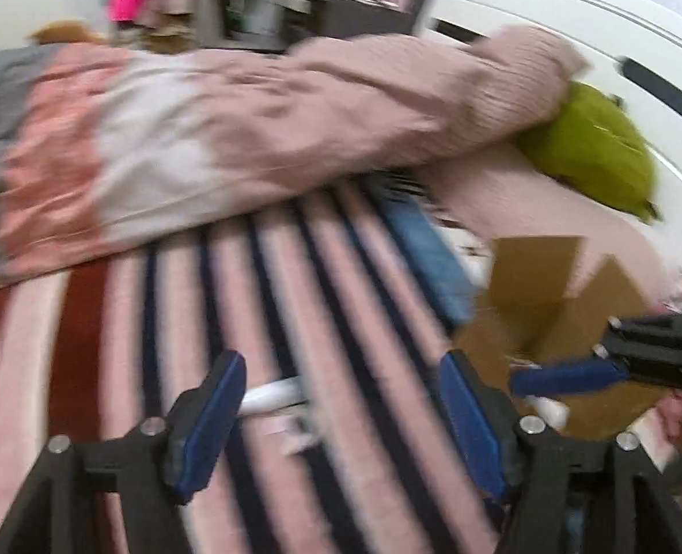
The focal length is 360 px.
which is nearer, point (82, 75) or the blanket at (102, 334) blanket at (102, 334)
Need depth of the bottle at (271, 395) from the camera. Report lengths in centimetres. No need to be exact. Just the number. 30
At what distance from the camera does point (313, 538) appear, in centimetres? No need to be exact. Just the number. 23
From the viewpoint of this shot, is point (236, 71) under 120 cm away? Yes
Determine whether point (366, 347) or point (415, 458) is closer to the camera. point (415, 458)
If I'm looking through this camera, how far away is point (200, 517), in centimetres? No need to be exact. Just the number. 22
